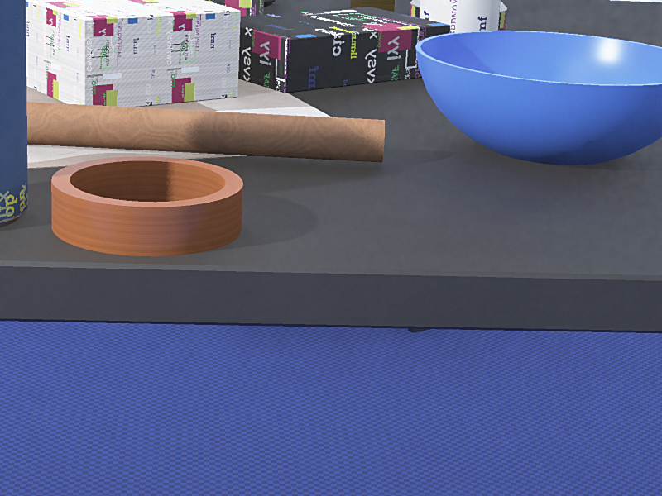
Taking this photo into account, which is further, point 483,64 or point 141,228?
point 483,64

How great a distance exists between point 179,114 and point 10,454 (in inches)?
54.91

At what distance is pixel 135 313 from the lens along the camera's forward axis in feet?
2.239

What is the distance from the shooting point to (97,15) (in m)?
0.959

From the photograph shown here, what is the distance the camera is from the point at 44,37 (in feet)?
3.256

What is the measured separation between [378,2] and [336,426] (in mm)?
1078

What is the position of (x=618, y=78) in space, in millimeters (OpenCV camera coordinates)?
(191, -113, 982)

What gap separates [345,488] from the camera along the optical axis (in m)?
2.102

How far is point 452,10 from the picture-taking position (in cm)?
118.3

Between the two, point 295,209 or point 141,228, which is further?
point 295,209

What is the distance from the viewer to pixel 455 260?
706 mm

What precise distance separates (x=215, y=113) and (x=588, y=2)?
0.819m

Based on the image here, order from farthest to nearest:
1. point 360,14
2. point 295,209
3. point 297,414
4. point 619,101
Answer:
point 297,414, point 360,14, point 619,101, point 295,209

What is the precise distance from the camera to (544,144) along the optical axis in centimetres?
86.4

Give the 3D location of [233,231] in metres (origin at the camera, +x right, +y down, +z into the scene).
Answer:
(-0.047, -0.008, 0.715)

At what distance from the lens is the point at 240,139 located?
85.8 centimetres

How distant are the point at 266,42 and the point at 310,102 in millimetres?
64

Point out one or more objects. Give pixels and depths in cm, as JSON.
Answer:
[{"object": "bowl", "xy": [542, 106], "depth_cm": 84.0}]
